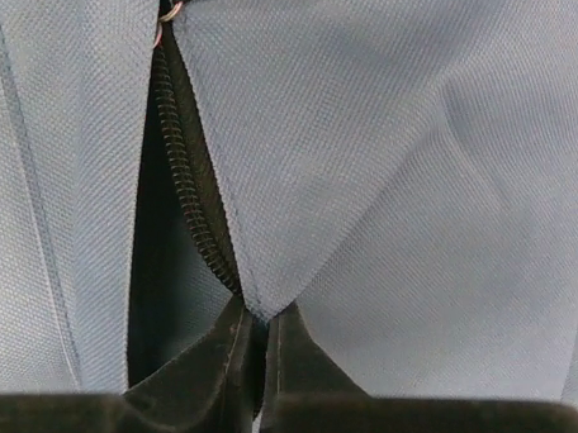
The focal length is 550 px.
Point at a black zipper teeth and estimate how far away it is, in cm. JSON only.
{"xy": [176, 104], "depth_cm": 13.7}
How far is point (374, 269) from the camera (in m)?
0.164
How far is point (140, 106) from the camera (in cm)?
13.6
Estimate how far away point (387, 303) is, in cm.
16.9
